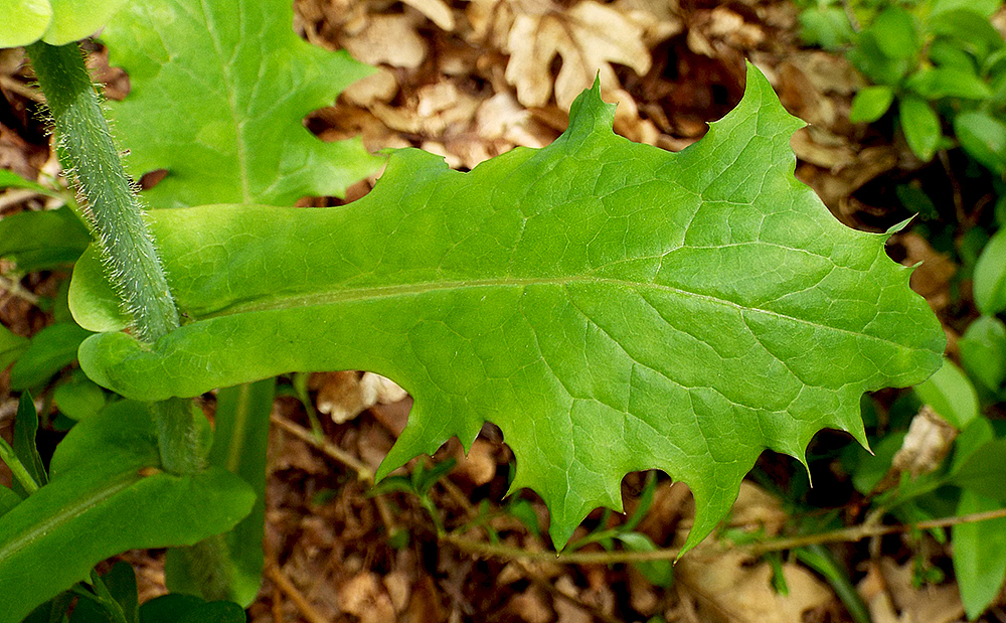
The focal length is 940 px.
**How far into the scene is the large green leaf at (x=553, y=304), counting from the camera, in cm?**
15.5 centimetres

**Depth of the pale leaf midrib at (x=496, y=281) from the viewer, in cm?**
15.9 centimetres

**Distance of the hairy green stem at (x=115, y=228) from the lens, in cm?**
15.6 centimetres

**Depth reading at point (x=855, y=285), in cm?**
14.8 centimetres

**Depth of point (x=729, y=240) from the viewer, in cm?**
15.1 centimetres

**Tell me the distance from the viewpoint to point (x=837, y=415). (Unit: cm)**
14.9 centimetres

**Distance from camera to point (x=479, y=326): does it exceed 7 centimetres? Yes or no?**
Yes

